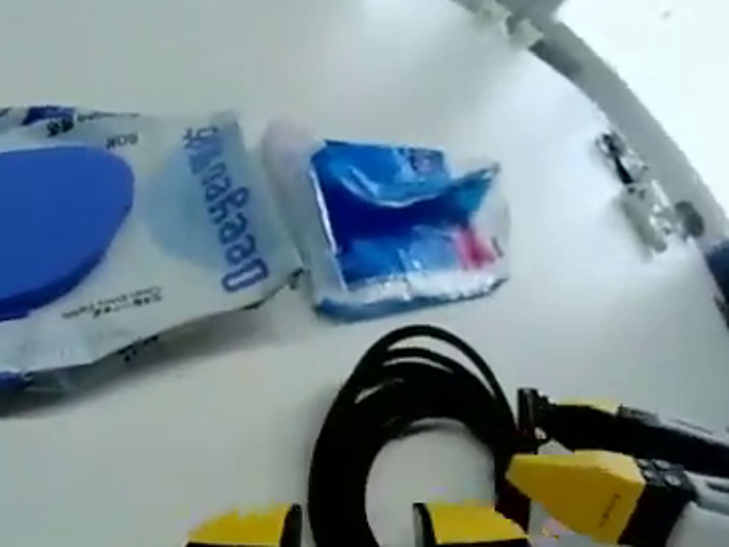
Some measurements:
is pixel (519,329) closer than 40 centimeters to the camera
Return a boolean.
True

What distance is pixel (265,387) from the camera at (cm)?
Pixel (265,387) lies at roughly 14.0 centimeters from the camera.

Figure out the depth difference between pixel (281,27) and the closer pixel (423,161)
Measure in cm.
The depth gap between pixel (423,161) and the farther pixel (281,27) is 5.1 centimeters.

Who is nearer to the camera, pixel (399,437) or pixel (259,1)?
Comparing how far pixel (399,437) and pixel (259,1) are from the camera, the nearer is pixel (399,437).

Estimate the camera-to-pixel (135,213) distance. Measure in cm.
Pixel (135,213) sits 14.0 centimeters from the camera.

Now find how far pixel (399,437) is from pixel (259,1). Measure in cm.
As the crow flies, pixel (259,1) to pixel (399,437) is 38.4 centimeters.

